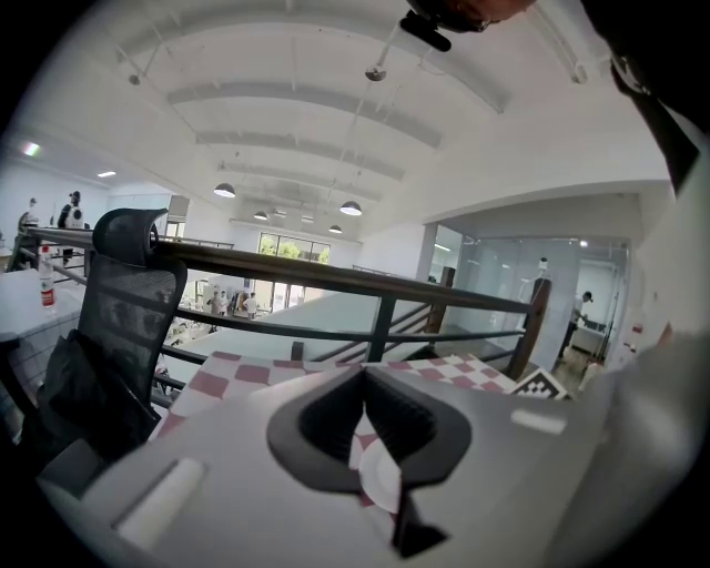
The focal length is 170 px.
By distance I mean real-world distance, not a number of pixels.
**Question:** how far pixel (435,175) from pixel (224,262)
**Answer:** About 353.6 centimeters.

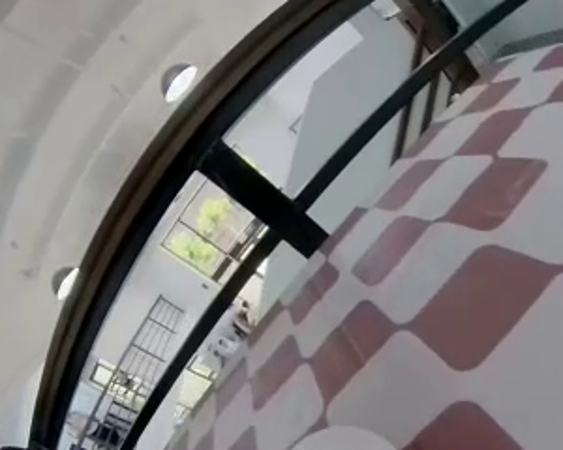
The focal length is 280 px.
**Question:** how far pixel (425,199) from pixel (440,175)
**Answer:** About 3.7 centimeters.

